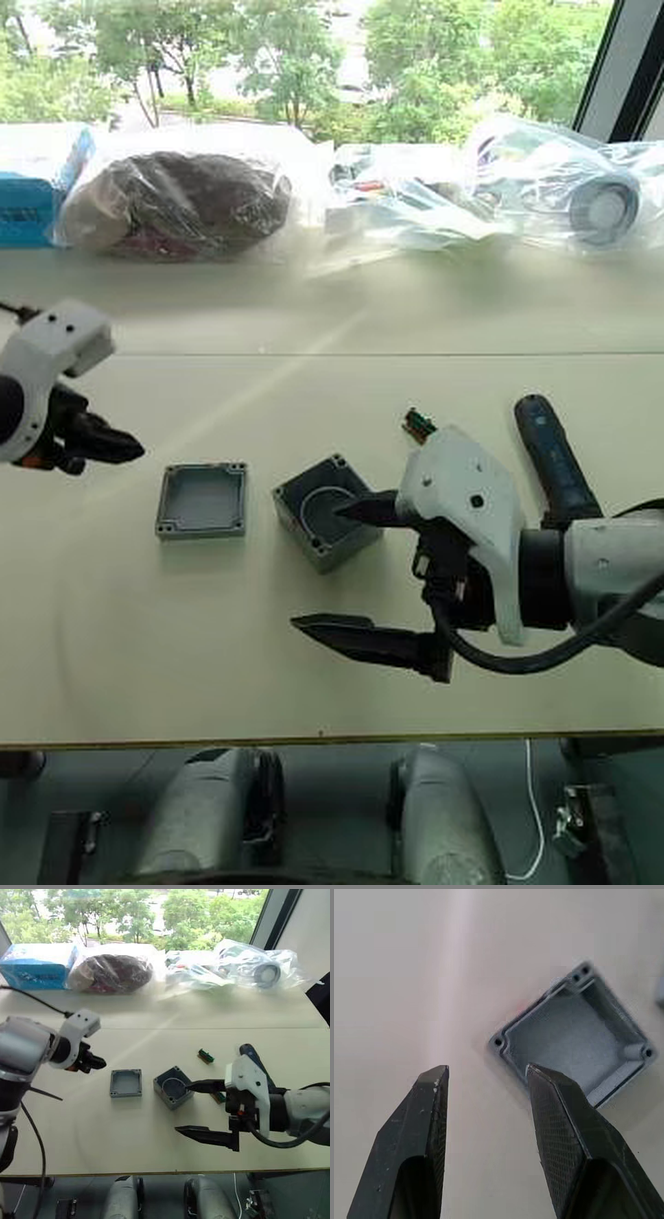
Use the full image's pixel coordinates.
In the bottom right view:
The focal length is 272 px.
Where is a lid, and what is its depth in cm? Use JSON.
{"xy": [572, 1045], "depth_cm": 16.5}
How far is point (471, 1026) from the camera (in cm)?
16.5
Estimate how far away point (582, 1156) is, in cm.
5.7
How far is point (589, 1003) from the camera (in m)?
0.167
